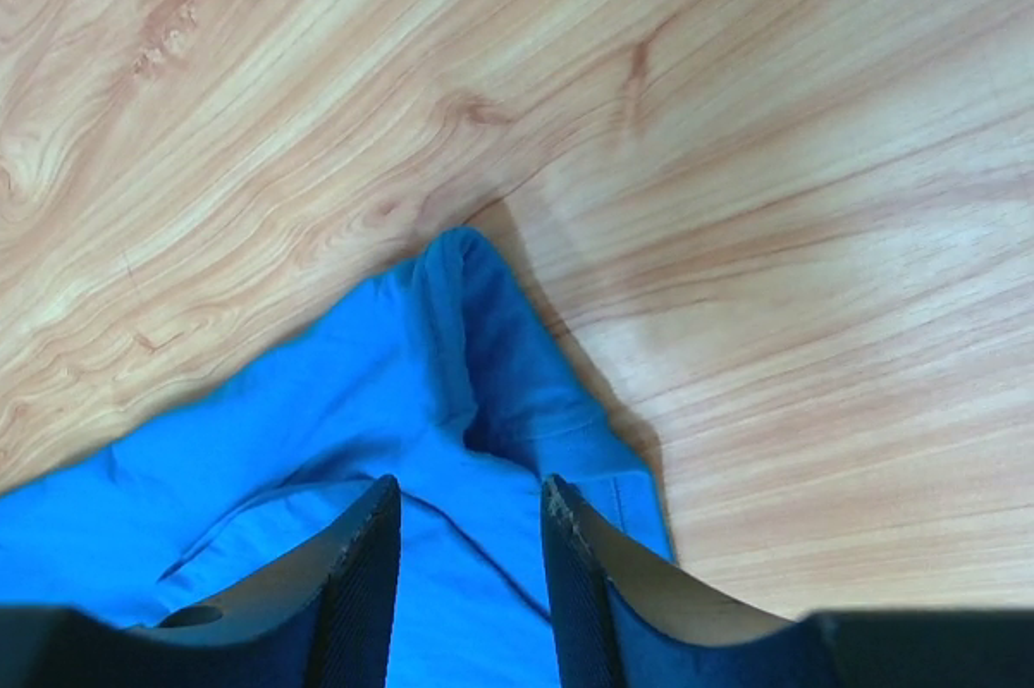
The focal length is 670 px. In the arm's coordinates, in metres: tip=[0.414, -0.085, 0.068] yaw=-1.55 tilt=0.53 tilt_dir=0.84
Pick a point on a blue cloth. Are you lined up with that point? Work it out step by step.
Blue cloth: pixel (432, 380)
Spot straight below the gripper: (534, 402)
Gap right in the image ≈ -0.028 m
Gap up in the image ≈ 0.004 m
Image right, in the arm's axes = (cos(yaw), sin(yaw)) = (cos(-1.55), sin(-1.55)) = (0.021, -1.000)
Image up, in the arm's axes = (-sin(yaw), cos(yaw)) = (1.000, 0.021)
Move = gap right × image right + gap up × image up = -0.028 × (0.021, -1.000) + 0.004 × (1.000, 0.021) = (0.003, 0.028) m
New position = tip + move = (0.414, -0.085) + (0.003, 0.028) = (0.417, -0.057) m
Distance to move = √(0.003² + 0.028²) = 0.028 m
Lined up (within 0.02 m)? 0.028 ≥ 0.02, so no
